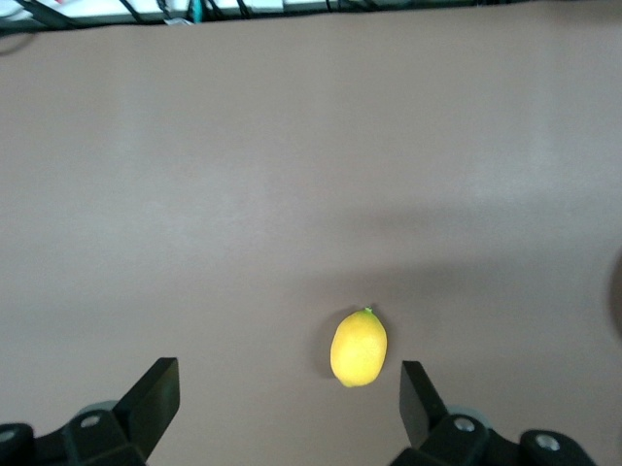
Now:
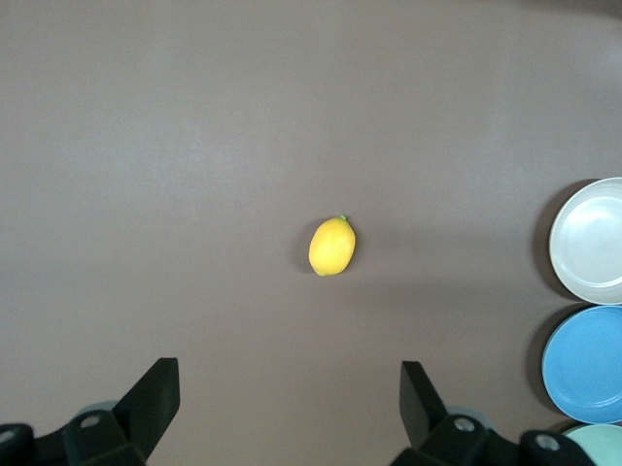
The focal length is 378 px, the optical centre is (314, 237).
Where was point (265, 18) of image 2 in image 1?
[242, 78]
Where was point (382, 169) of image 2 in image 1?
[408, 240]
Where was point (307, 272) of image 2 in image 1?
[330, 378]
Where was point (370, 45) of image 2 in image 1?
[374, 91]
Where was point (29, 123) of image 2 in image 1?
out of view
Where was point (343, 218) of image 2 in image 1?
[368, 311]
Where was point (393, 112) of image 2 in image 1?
[412, 168]
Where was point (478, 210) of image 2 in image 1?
[535, 273]
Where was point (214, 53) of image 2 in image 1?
[185, 128]
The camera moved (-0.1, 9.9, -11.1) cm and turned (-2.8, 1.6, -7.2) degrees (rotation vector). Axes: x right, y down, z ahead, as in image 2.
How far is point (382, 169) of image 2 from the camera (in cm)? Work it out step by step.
In image 1: (408, 240)
Lens distortion: small
Corrected for the turn = (408, 240) rotated by (2.8, -1.6, 7.2) degrees = (397, 233)
Disparity in y = 233 - 169 = 64 px
Pixels from centre = 233 - 237 = -4 px
Depth = (focal length · move down - pixels from centre · move ahead) / disparity = (378 · 9.9 - (-4) · (-11.1)) / 64 = (3742.2 - 44.4) / 64 = 3697.8 / 64 = 57.8 cm
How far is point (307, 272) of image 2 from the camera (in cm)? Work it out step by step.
In image 1: (330, 378)
Lens distortion: small
Corrected for the turn = (330, 378) rotated by (2.8, -1.6, 7.2) degrees = (303, 358)
Disparity in y = 358 - 272 = 86 px
Pixels from centre = 358 - 237 = 121 px
Depth = (focal length · move down - pixels from centre · move ahead) / disparity = (378 · 9.9 - 121 · (-11.1)) / 86 = (3742.2 - (-1343.1)) / 86 = 5085.3 / 86 = 59.1 cm
